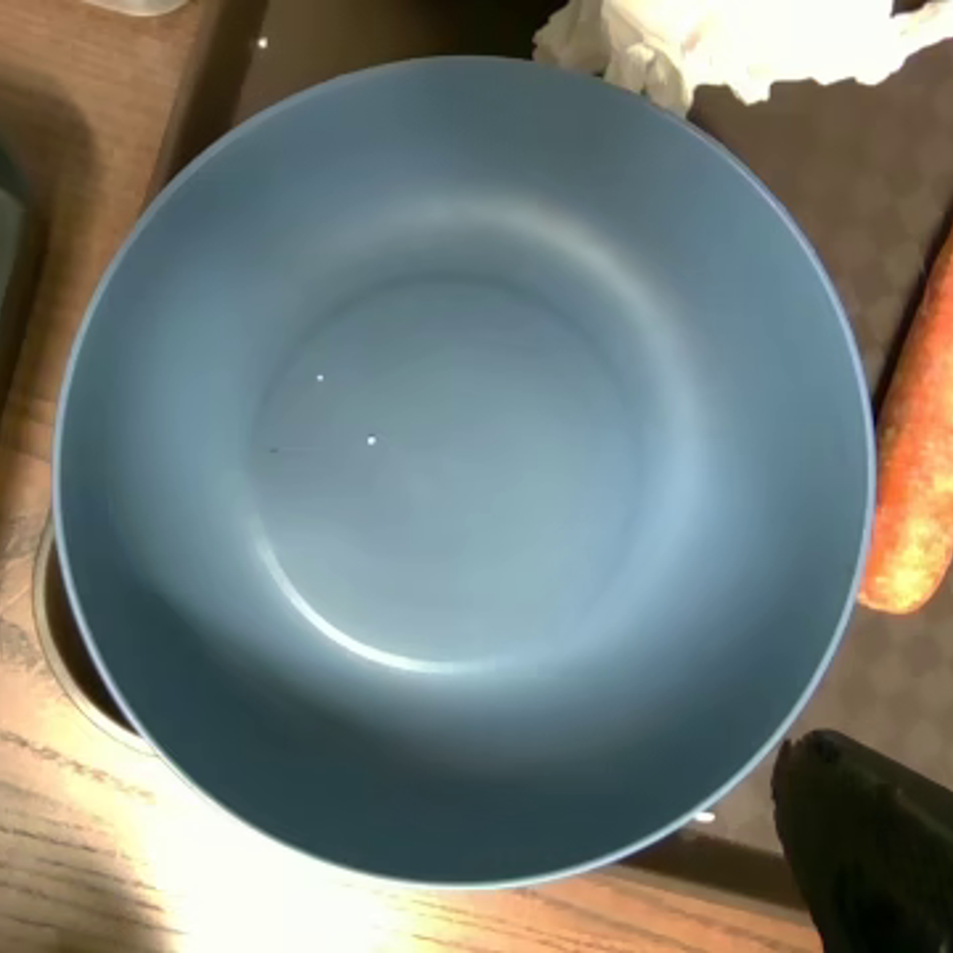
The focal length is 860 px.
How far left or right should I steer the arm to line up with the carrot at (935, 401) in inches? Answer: The left/right displacement of the carrot at (935, 401) relative to the tool tip is 6.3 inches right.
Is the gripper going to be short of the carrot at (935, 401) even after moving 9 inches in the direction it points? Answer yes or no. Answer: no
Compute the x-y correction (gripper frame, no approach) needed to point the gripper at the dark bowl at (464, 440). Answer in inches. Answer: To line the gripper up with the dark bowl at (464, 440) in its own frame, it should move 1.1 inches right and 1.1 inches down.
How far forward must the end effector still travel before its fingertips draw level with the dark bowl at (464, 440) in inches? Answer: Depth-wise, along the approach, the dark bowl at (464, 440) lies in front of the fingers by 6.3 inches.
